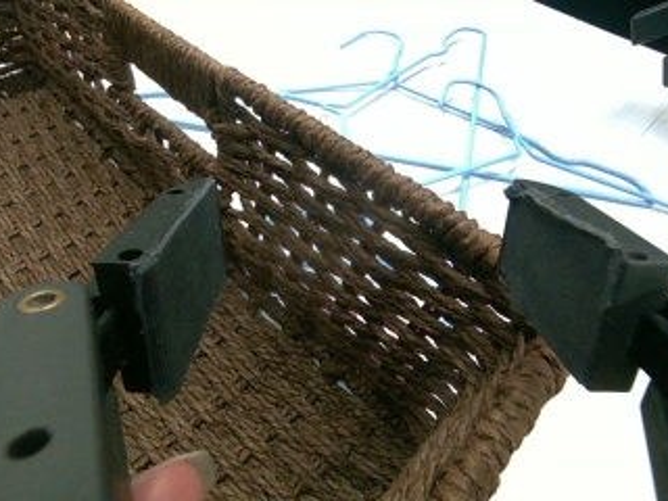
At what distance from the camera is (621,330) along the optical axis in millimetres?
76

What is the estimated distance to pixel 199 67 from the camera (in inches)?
6.98

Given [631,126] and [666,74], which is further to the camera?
[631,126]

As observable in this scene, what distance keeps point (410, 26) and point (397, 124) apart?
184mm

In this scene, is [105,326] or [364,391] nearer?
[105,326]

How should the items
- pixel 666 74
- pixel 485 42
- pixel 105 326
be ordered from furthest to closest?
1. pixel 485 42
2. pixel 666 74
3. pixel 105 326

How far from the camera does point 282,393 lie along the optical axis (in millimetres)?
203

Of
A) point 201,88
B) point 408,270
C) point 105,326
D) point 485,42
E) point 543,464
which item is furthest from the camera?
point 485,42

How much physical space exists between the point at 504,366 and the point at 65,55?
0.296 metres

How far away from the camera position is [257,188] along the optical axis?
0.187m

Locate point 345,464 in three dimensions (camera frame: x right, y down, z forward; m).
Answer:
(0.005, 0.089, 0.187)

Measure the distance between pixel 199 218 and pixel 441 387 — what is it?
10.7cm

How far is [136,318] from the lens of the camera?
0.251 feet

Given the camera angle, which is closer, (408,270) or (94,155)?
(408,270)

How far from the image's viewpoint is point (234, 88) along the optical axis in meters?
0.169

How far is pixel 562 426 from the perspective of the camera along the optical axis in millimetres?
215

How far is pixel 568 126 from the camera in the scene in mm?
386

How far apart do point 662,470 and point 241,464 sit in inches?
6.07

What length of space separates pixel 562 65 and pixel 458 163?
0.722 feet

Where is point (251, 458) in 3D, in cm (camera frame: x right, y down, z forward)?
(-3.4, 8.5, 18.5)

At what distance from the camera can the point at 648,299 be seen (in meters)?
0.074

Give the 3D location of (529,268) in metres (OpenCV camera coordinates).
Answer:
(0.042, 0.004, 0.097)

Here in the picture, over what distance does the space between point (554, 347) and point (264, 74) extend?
0.351 m
